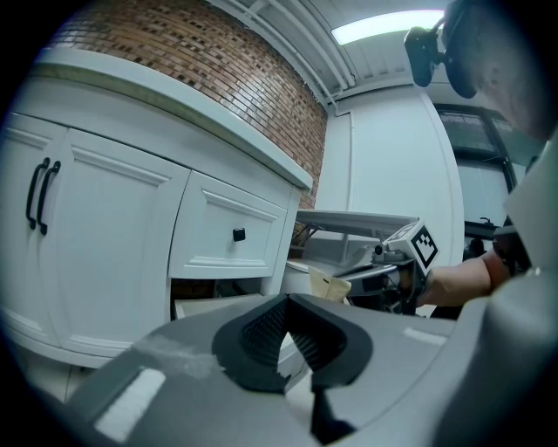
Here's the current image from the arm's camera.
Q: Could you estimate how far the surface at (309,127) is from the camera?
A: 112.7 cm
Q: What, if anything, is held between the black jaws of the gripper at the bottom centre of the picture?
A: The gripper does not appear to be holding anything between its jaws.
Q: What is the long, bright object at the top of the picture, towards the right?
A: A ceiling light
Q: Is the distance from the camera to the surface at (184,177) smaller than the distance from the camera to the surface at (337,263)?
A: Yes
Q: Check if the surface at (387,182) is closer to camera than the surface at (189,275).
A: No
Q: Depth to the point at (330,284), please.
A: 16.1 cm
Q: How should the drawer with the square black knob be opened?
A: Grip the black knob securely and pull the drawer straight outward with gentle, even force.
